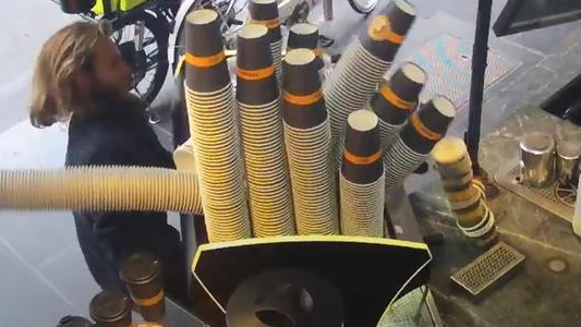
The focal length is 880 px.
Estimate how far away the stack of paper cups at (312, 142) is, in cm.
138.6
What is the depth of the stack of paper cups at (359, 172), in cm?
141.2
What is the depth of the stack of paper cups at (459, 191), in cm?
196.6
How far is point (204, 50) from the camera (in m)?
1.298
